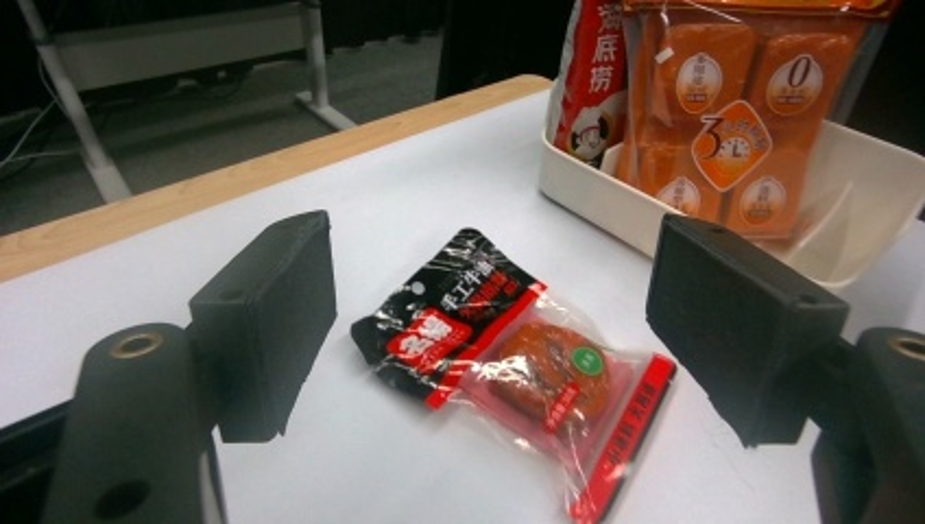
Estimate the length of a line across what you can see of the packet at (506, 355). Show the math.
Physical size ≈ 15.5 cm
Edge pixels: (406, 281), (636, 451)
Size in pixels = sqrt((636 - 406)^2 + (451 - 281)^2) = 286 px
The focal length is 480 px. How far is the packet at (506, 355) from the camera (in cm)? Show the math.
Distance from the camera = focal length * physical size / size in pixels = 480 * 15.5 / 286 = 26.0 cm
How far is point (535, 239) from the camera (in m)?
0.357
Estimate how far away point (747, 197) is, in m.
0.340
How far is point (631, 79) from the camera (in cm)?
31.9
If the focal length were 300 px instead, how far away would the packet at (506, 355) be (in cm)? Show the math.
Distance from the camera = focal length * physical size / size in pixels = 300 * 15.5 / 286 = 16.3 cm
